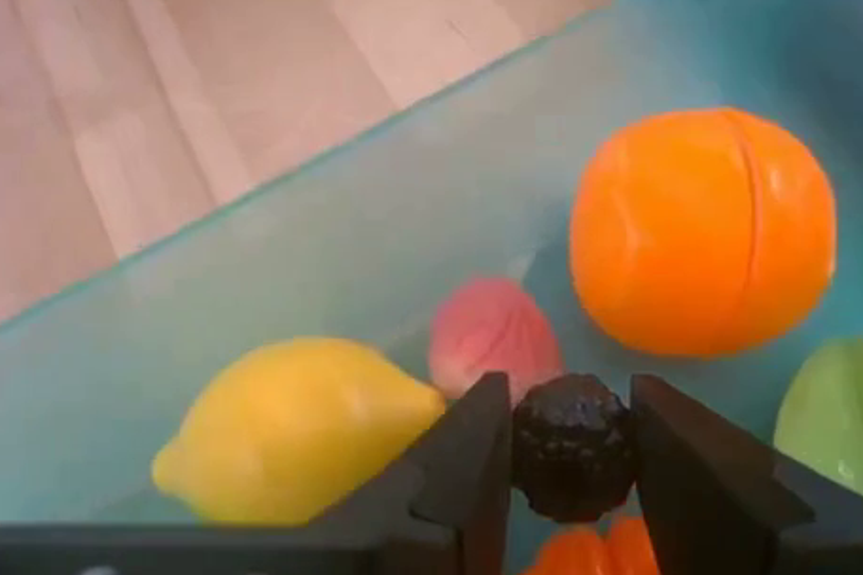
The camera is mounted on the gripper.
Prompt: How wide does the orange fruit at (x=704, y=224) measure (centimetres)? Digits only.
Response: 5.2

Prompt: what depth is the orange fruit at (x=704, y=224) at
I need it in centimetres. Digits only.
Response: 11.6

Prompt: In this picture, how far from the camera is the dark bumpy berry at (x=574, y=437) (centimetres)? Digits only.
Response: 9.4

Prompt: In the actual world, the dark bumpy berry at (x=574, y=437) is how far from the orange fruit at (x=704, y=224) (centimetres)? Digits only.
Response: 5.0

